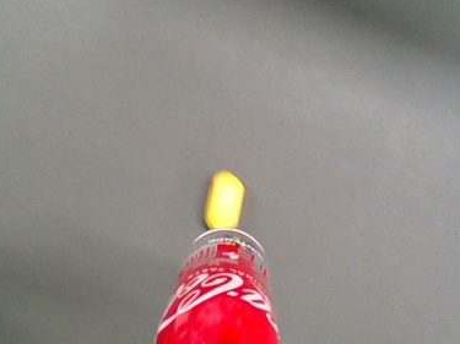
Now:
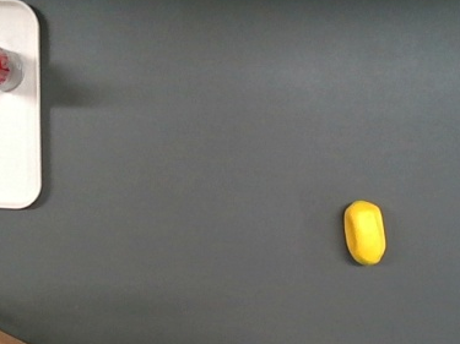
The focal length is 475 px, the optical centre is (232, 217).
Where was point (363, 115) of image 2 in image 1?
[263, 103]
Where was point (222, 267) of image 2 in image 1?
[90, 188]
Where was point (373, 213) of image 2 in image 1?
[236, 189]
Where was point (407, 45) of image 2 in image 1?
[322, 58]
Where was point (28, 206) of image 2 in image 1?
out of view
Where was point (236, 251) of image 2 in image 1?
[107, 178]
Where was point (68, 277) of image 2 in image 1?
out of view
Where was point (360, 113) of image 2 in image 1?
[260, 99]
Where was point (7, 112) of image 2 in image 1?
out of view
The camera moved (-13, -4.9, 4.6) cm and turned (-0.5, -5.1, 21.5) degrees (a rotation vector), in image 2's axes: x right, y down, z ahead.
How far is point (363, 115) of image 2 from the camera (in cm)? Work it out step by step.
Match in image 1: (263, 103)
Lens distortion: small
Corrected for the turn = (263, 103) rotated by (0.5, 5.1, -21.5) degrees = (260, 87)
Disparity in x = 260 − 363 = -103 px
Pixels from centre = 260 − 232 = 28 px
Depth = (focal length × move right − pixels from centre × move ahead) ÷ disparity = (475 × (-13) − 28 × 4.6) ÷ (-103) = (-6175 − 128.8) ÷ (-103) = -6303.8 ÷ (-103) = 61.2 cm
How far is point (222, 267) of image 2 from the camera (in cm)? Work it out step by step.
Match in image 1: (90, 188)
Lens distortion: small
Corrected for the turn = (90, 188) rotated by (0.5, 5.1, -21.5) degrees = (133, 230)
Disparity in x = 133 − 222 = -89 px
Pixels from centre = 133 − 232 = -99 px
Depth = (focal length × move right − pixels from centre × move ahead) ÷ disparity = (475 × (-13) − (-99) × 4.6) ÷ (-89) = (-6175 − (-455.4)) ÷ (-89) = -5719.6 ÷ (-89) = 64.3 cm
